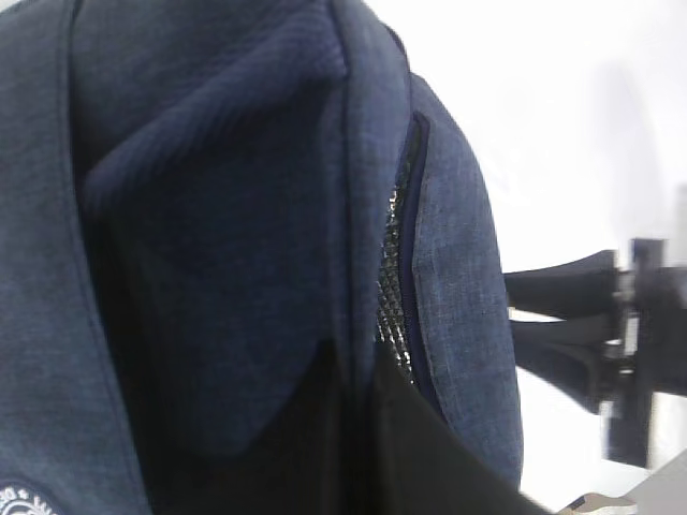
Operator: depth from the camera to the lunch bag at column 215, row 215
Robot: around 11.4 cm
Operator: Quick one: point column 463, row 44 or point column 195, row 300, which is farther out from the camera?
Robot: point column 463, row 44
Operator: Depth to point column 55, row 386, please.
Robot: around 11.3 cm
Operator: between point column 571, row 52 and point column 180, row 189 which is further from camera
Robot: point column 571, row 52
